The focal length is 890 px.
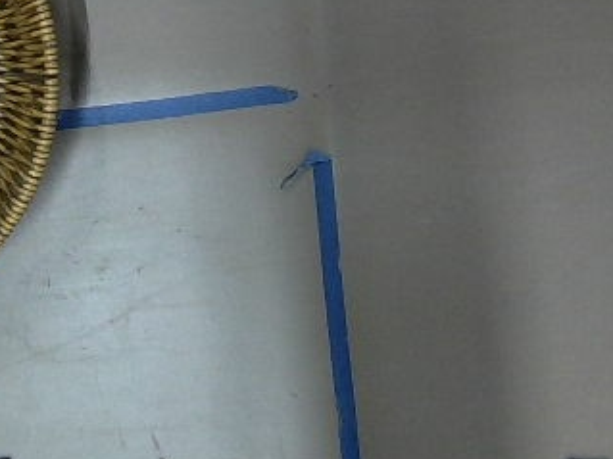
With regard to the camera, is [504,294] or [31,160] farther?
[504,294]

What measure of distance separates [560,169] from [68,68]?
256 mm

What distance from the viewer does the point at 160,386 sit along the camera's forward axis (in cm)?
47.7

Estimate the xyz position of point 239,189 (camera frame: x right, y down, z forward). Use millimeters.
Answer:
(-35, -21, 461)

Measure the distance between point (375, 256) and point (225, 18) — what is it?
0.145 m

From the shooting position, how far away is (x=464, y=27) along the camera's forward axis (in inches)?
17.87

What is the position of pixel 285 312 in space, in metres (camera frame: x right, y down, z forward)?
(-0.011, 0.044, 0.474)

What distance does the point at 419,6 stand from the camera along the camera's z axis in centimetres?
45.0

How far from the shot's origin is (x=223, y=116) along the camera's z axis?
0.453 meters

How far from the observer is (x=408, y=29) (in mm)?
452

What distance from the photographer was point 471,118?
462 mm

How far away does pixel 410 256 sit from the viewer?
47.4 centimetres

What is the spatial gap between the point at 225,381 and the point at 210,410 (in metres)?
0.018

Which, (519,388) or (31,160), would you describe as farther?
(519,388)

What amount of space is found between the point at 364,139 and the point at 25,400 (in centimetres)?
22.9

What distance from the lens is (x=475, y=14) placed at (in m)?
0.453

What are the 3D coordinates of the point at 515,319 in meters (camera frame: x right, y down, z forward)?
(0.108, 0.047, 0.484)

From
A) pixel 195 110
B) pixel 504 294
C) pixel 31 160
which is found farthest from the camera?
pixel 504 294

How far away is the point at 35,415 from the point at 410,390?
202 millimetres

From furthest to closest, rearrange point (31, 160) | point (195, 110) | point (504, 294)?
1. point (504, 294)
2. point (195, 110)
3. point (31, 160)

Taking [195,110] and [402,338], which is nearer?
[195,110]

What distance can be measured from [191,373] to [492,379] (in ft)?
0.522

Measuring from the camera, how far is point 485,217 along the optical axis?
0.473 metres
